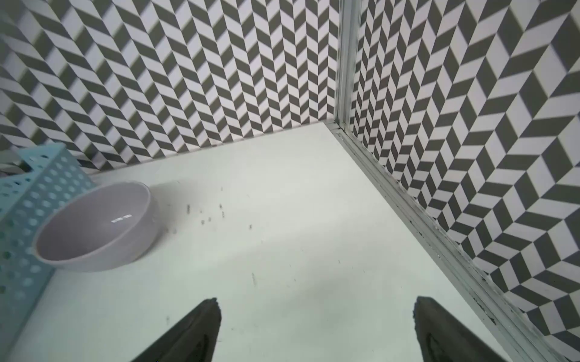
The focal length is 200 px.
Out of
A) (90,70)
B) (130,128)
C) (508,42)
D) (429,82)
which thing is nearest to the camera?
(508,42)

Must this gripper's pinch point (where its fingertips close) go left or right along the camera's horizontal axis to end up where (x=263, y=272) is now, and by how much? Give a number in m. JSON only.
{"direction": "left", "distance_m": 0.047}

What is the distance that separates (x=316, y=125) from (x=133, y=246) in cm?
43.6

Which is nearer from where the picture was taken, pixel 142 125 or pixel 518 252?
pixel 518 252

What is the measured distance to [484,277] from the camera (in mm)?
284

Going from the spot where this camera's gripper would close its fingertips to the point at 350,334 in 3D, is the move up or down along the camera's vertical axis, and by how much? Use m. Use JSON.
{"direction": "down", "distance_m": 0.100}

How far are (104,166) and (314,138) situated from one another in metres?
0.501

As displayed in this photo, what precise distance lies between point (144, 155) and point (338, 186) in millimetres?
464

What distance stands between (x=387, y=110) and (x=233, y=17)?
34.5cm

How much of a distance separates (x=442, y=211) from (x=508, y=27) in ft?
0.810

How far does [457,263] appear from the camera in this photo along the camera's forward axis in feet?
0.983

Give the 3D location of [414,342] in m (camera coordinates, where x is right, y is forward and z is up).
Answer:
(0.126, 0.213, -0.155)

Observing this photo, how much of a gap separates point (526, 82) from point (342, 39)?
1.121 ft

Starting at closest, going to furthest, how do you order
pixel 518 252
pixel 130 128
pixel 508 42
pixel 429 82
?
1. pixel 508 42
2. pixel 518 252
3. pixel 429 82
4. pixel 130 128

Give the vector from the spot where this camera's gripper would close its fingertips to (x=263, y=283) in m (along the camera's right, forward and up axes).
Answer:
(-0.045, 0.166, -0.067)

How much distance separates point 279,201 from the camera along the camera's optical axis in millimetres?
359

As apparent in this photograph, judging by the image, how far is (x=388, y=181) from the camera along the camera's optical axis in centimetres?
41.6

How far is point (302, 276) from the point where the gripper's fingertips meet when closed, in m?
0.181

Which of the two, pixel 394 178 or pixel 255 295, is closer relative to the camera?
pixel 255 295

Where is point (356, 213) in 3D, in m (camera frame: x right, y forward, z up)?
(0.103, 0.338, -0.044)

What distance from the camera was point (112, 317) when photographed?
235 millimetres

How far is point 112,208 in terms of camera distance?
31.4 centimetres

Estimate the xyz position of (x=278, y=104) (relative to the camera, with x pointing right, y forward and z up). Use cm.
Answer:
(-4.2, 52.3, 19.3)

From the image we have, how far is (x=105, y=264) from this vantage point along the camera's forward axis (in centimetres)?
25.1

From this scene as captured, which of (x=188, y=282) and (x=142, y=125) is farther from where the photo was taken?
(x=142, y=125)

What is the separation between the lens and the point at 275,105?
52.2cm

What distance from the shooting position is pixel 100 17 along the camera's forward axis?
32.8 centimetres
